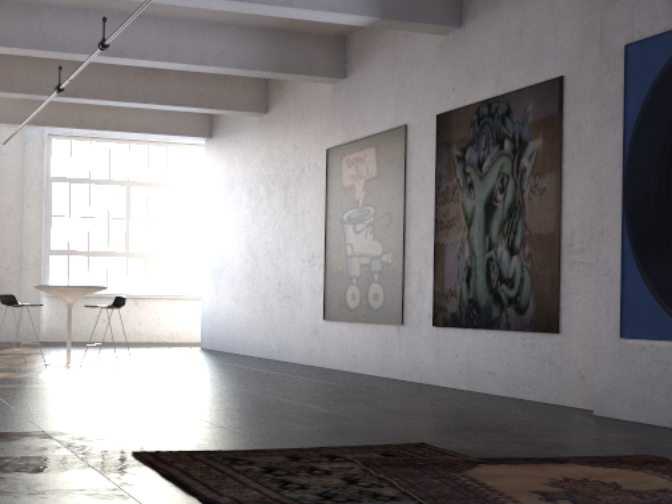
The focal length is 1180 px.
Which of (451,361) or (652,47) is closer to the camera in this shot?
(652,47)

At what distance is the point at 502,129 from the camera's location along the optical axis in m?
10.6

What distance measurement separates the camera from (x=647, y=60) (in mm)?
8311

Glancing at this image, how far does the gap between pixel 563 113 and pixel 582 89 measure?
0.99 feet

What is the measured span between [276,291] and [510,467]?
35.2ft

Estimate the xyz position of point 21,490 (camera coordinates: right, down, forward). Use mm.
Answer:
(-1299, 986, 4838)

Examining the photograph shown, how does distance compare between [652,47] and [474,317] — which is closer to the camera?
[652,47]

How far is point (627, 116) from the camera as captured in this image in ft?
27.9

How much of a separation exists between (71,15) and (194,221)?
968 centimetres

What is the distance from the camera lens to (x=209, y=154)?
1951cm

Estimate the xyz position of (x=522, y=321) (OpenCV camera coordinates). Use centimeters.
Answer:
(161, 60, 1016)

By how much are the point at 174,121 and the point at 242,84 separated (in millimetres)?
2874

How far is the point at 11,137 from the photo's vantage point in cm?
1878

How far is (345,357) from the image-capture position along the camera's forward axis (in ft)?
45.3

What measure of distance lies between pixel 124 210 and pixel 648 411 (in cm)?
1517

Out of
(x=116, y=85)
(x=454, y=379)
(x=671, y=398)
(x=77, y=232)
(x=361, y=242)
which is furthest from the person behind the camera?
(x=77, y=232)

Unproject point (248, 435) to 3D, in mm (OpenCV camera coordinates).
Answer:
(-522, 1093, 6974)

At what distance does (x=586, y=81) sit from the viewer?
30.9 ft

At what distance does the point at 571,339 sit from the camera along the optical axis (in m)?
9.46

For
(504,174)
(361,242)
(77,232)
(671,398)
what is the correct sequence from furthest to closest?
(77,232) > (361,242) > (504,174) > (671,398)

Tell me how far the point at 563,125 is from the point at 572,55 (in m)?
0.57

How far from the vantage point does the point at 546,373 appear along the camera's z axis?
32.1ft
